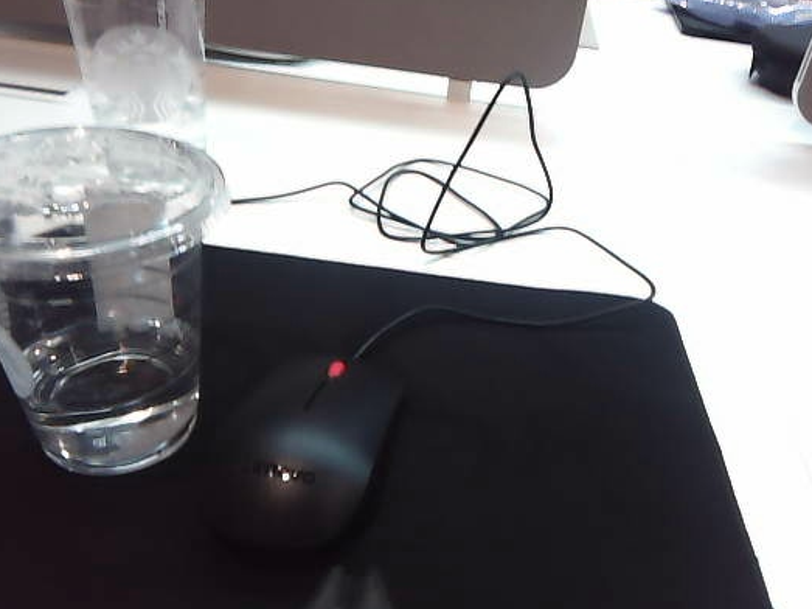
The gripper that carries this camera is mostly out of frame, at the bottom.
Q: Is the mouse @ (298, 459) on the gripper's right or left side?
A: left
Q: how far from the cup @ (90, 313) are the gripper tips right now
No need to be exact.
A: 6 inches
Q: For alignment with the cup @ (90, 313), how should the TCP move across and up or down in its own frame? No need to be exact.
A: left by 4 inches, down by 1 inch
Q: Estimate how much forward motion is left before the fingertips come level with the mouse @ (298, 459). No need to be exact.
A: 5 inches
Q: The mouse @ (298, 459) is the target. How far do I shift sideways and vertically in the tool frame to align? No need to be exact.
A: left by 1 inch, down by 3 inches
